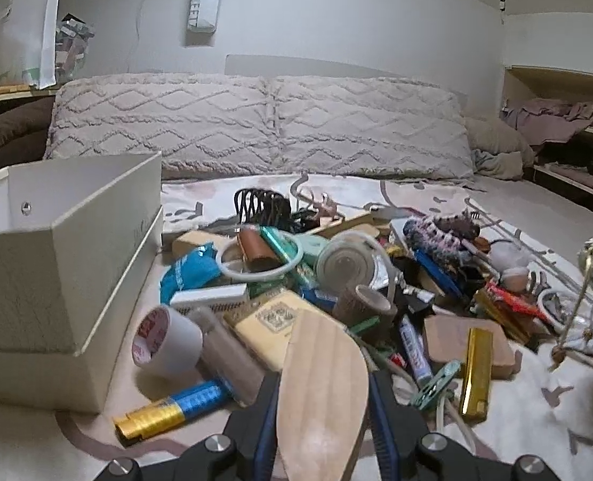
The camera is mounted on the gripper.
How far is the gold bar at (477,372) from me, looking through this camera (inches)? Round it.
7
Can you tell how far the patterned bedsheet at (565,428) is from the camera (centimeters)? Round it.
14
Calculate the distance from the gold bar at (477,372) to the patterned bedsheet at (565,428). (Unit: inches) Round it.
3
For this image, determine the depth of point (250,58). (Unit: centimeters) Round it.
122
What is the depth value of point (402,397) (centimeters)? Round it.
18
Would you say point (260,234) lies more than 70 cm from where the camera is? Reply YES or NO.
NO
